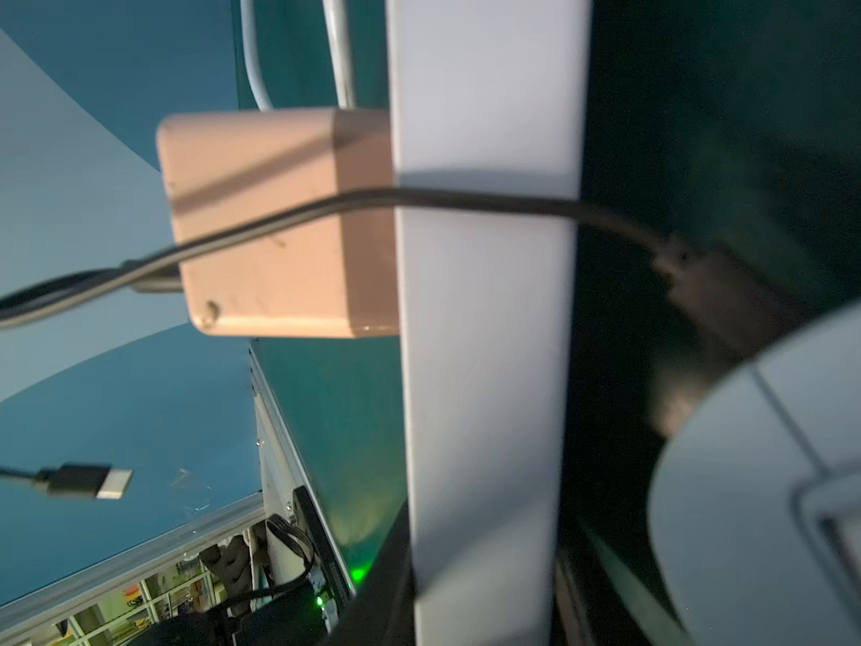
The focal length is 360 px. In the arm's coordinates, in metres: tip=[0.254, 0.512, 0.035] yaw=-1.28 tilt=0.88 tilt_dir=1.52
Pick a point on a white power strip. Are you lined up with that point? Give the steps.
White power strip: pixel (486, 279)
Where the gripper would land, going straight down: (527, 482)
Error right in the picture ≈ 0.021 m, ignoring height (the point only appears left of the landing spot because of the viewpoint)
Error up in the picture ≈ 0.062 m
Picture right, in the arm's axes = (cos(yaw), sin(yaw)) = (cos(-1.28), sin(-1.28)) = (0.287, -0.958)
Picture up, in the arm's axes = (-sin(yaw), cos(yaw)) = (0.958, 0.287)
Move = error right · picture right + error up · picture up = 0.021 · (0.287, -0.958) + 0.062 · (0.958, 0.287) = (0.065, -0.002) m
Target = tip + move = (0.254, 0.512) + (0.065, -0.002) = (0.319, 0.510) m
Length of the move = √(0.065² + (-0.002)²) = 0.065 m
Lined up (within 0.02 m)? 0.065 ≥ 0.02, so no
